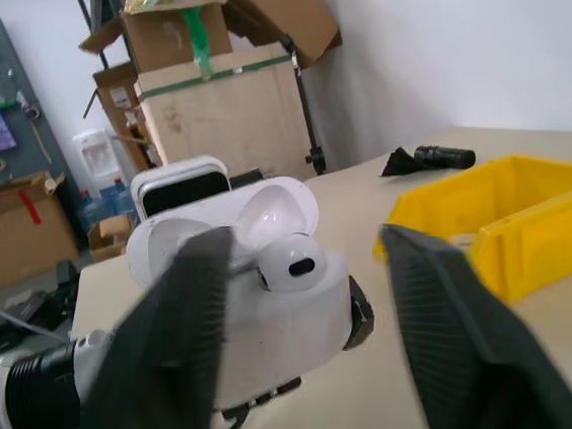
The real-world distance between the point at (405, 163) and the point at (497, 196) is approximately 0.298 meters.
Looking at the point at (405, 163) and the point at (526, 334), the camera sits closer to the point at (526, 334).
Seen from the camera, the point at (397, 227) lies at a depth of 0.093 meters.
